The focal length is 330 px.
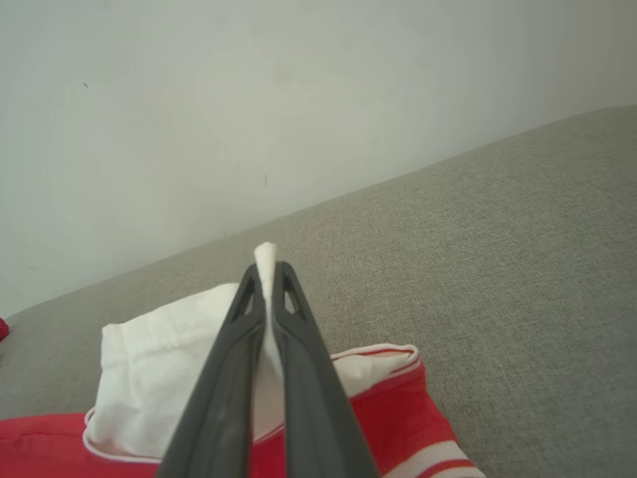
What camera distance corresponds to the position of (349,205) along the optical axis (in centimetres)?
34.3

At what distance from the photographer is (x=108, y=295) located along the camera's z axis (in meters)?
0.377

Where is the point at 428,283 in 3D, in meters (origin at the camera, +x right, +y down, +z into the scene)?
(0.071, 0.029, 0.222)

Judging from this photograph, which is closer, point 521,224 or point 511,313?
point 511,313

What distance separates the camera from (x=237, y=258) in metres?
0.333

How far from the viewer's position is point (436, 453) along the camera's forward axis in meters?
0.143

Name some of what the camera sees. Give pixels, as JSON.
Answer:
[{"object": "white cloth", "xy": [168, 364]}]

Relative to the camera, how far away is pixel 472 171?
0.315 meters

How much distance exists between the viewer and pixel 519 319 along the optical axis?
0.607 ft

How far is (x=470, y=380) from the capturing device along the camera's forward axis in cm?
16.9

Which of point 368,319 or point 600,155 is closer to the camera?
point 368,319

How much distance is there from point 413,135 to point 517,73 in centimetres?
14.4

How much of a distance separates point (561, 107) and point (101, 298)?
0.655 meters

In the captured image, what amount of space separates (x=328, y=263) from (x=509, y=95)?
0.372 metres

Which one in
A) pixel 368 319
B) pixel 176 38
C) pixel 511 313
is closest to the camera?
pixel 511 313

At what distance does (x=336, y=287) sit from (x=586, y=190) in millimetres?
189

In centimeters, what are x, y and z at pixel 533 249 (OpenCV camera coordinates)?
(13.4, 0.6, 21.8)

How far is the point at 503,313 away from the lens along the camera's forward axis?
0.190 metres
